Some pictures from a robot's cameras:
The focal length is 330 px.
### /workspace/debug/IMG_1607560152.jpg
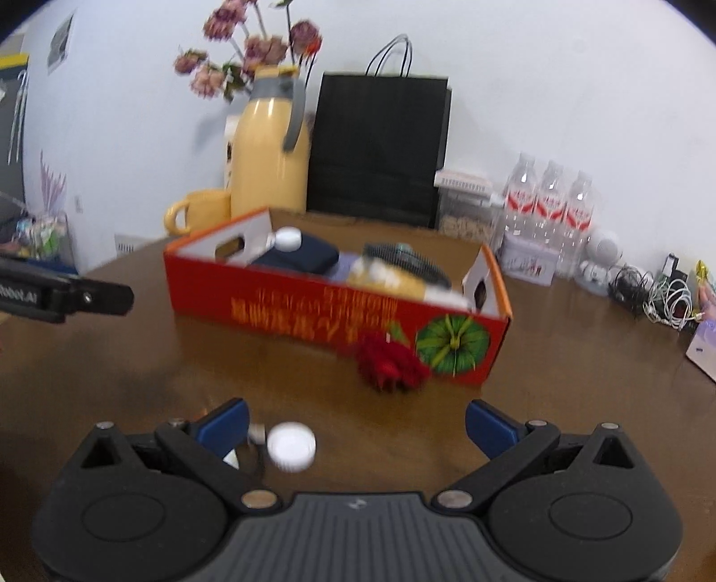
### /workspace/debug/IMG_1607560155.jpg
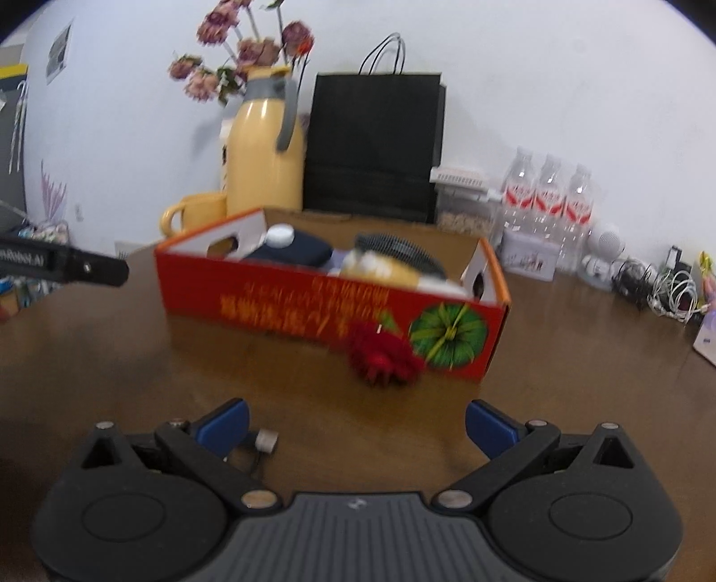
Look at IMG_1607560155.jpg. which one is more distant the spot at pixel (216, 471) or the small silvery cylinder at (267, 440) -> the small silvery cylinder at (267, 440)
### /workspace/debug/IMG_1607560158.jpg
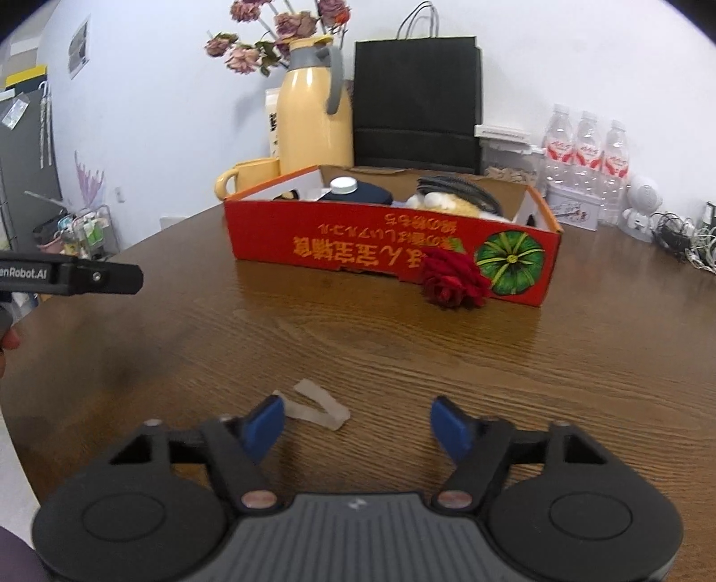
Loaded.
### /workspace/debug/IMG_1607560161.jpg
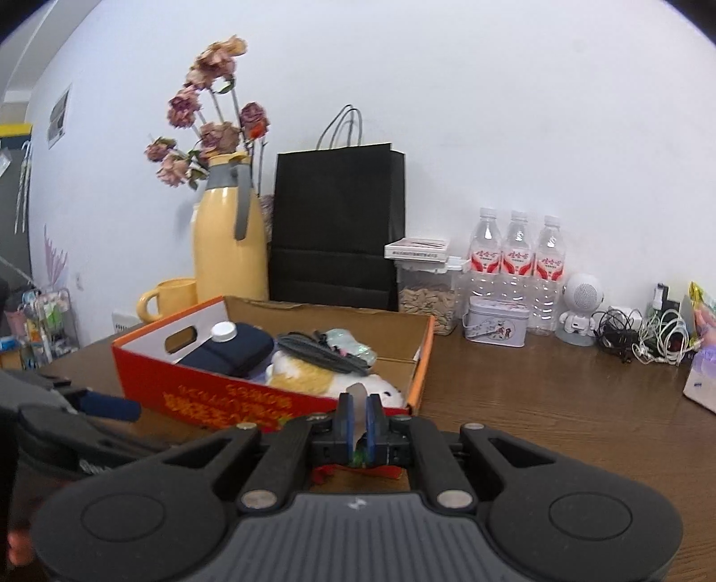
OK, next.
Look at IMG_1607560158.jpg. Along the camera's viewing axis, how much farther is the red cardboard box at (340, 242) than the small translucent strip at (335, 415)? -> Estimated 122 millimetres.
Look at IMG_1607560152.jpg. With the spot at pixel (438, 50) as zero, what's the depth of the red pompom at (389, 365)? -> Depth difference is -266 millimetres.
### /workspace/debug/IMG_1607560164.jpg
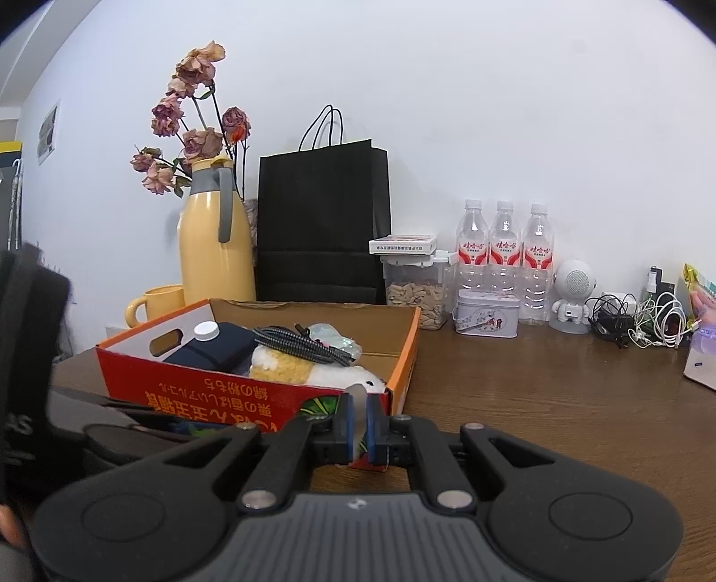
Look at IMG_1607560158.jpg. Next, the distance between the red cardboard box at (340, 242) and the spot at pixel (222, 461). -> Around 252 millimetres, point to point.
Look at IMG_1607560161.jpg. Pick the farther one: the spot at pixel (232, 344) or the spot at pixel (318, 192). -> I think the spot at pixel (318, 192).
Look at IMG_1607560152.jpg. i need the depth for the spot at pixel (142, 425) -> Roughly 192 millimetres from the viewpoint.
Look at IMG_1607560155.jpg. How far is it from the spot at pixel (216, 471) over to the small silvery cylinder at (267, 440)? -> Around 126 millimetres, point to point.
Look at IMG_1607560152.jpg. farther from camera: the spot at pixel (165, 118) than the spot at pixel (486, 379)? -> Yes
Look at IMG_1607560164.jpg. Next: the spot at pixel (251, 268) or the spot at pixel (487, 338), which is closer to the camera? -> I'd say the spot at pixel (487, 338).
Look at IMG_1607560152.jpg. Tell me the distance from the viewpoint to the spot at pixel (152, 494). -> Looks like 49 millimetres.
